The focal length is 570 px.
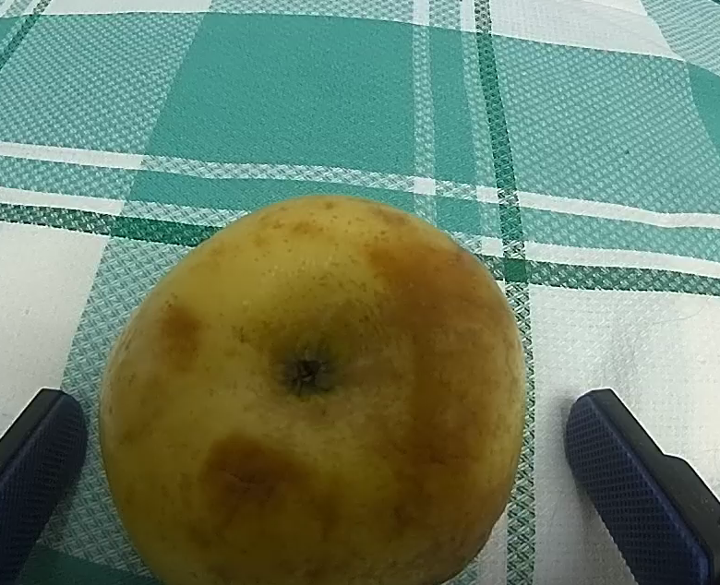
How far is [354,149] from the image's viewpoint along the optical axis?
149 mm

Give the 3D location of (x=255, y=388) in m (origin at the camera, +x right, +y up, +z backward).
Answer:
(-0.012, -0.011, -0.064)

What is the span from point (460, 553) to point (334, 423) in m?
0.024

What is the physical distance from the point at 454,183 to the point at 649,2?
0.157 metres

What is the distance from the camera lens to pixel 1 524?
0.069 meters

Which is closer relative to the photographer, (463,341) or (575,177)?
(463,341)

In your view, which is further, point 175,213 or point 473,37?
point 473,37

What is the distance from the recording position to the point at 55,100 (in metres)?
0.155

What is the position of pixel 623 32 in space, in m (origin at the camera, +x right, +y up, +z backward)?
(0.106, 0.098, -0.188)

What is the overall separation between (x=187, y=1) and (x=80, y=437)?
161 mm

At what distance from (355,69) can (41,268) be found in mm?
109

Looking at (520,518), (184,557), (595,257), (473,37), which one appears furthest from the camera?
(473,37)

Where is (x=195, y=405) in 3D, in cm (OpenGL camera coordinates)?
(-1.8, -1.3, -6.2)

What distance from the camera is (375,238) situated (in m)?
0.074

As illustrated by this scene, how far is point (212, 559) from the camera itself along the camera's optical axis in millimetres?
57

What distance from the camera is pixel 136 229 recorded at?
132mm

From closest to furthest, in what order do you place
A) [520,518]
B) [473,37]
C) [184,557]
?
[184,557] < [520,518] < [473,37]

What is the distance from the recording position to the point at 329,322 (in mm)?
68

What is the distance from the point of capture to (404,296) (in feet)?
0.229

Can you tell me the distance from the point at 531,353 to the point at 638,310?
0.032 metres

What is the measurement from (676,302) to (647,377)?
2.4cm

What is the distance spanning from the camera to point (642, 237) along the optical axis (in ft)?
0.454
